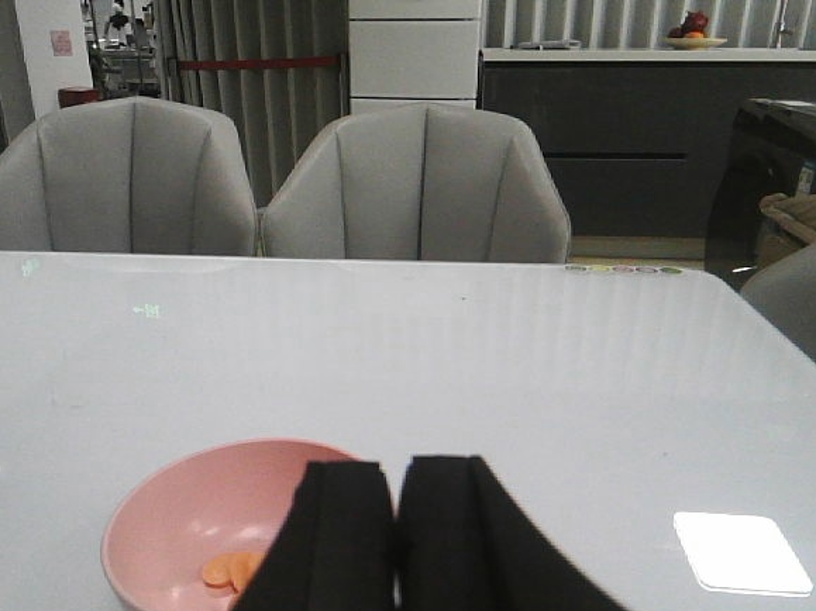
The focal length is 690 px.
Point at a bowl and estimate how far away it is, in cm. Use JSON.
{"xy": [219, 500], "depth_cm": 41.3}
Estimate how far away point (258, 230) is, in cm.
114.9
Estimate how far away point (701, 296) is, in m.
0.797
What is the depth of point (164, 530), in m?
0.391
